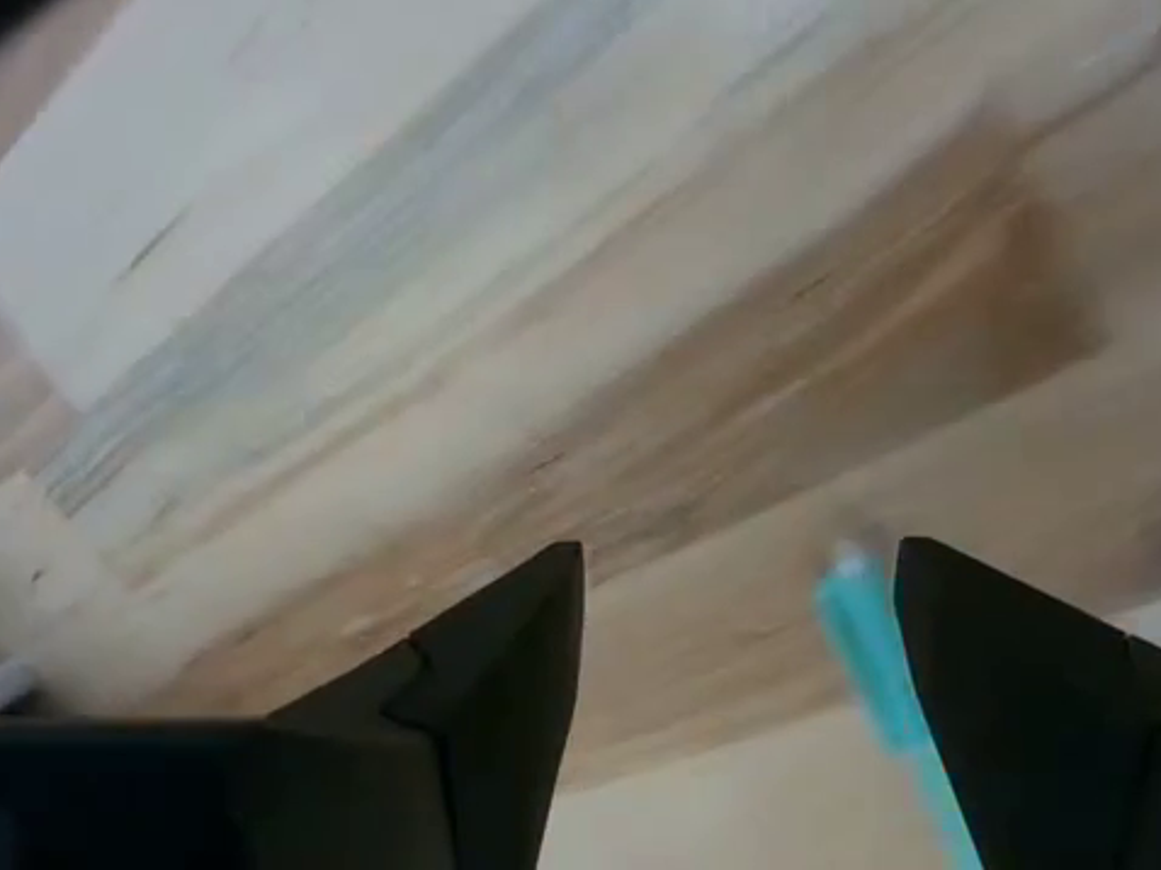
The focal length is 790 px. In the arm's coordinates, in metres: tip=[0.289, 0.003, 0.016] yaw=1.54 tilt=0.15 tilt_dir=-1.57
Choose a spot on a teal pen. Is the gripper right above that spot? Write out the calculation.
Teal pen: pixel (870, 657)
Going straight down, the gripper lands at: (760, 492)
Gap right in the image ≈ 0.022 m
Gap up in the image ≈ -0.031 m
Image right, in the arm's axes = (cos(yaw), sin(yaw)) = (cos(1.54), sin(1.54)) = (0.031, 1.000)
Image up, in the arm's axes = (-sin(yaw), cos(yaw)) = (-1.000, 0.031)
Move = gap right × image right + gap up × image up = 0.022 × (0.031, 1.000) + (-0.031) × (-1.000, 0.031) = (0.032, 0.021) m
Target = tip + move = (0.289, 0.003) + (0.032, 0.021) = (0.321, 0.024) m
Length of the move = √(0.032² + 0.021²) = 0.038 m
Lined up (within 0.02 m)? 0.038 ≥ 0.02, so no
